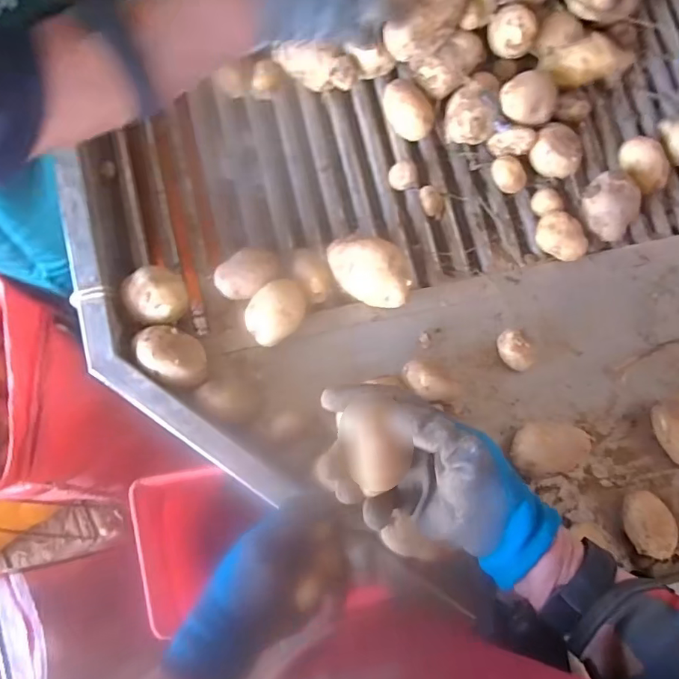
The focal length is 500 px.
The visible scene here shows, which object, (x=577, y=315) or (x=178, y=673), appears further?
(x=577, y=315)

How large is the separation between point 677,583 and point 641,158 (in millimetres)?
458

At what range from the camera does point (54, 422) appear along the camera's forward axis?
2.284 ft

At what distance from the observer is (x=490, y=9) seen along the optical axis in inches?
22.89

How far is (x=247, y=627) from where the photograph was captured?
32.7 centimetres

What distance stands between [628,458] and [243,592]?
1.389 feet

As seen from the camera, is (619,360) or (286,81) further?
(286,81)

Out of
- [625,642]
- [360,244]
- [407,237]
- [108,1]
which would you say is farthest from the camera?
[407,237]

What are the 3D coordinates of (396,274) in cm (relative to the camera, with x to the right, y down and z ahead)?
(6.0, -6.1, 50.9)

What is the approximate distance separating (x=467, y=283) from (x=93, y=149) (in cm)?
43.8

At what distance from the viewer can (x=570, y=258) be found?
54.6cm

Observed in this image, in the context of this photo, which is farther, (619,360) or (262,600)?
(619,360)

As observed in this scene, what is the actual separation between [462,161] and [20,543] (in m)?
1.214

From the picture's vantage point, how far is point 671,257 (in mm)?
565

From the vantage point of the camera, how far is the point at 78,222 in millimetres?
525

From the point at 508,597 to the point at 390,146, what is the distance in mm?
498

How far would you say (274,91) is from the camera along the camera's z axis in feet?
2.048

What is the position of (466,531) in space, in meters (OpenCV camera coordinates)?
(0.087, 0.131, 0.319)

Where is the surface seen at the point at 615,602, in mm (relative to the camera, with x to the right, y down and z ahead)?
(173, 165, 283)

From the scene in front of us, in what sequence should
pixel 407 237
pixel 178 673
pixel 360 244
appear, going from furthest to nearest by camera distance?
pixel 407 237, pixel 360 244, pixel 178 673

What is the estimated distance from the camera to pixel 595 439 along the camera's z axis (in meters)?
0.520

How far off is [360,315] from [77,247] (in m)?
0.282

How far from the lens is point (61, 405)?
711mm
